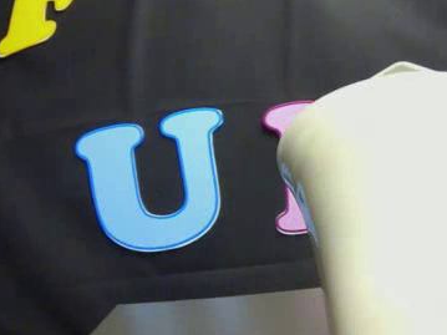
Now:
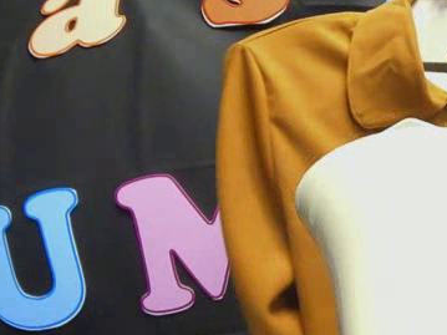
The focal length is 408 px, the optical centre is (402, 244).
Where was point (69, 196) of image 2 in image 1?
[213, 116]
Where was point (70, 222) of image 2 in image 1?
[212, 141]
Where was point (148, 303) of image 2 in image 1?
[284, 222]
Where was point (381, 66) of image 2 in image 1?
out of view
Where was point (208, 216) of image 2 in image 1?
hidden
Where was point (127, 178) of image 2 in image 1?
[277, 102]
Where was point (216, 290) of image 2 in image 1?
hidden
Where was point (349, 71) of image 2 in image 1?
out of view
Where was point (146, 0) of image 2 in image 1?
out of view
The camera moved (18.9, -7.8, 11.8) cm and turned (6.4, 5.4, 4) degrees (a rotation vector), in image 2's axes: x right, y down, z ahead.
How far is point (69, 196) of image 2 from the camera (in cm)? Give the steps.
In image 1: (213, 116)
Lens distortion: too large to triangulate
Depth by eye ≈ 61.1 cm
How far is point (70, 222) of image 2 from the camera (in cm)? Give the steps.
In image 1: (212, 141)
Lens distortion: too large to triangulate
Depth by eye ≈ 61.9 cm
